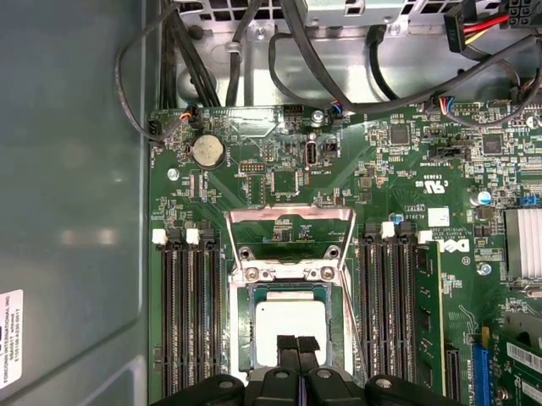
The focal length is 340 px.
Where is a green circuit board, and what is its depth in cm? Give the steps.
Pixel: (407, 168)
Edge pixels: (150, 255), (506, 255)
Span in pixels = 506 − 150 = 356 px
Actual span ≈ 22.4 cm
Depth = focal length × actual span ÷ span in pixels = 340 × 22.4 ÷ 356 = 21.4 cm
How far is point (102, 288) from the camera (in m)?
0.17
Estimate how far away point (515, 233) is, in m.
0.20
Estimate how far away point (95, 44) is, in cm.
16.3
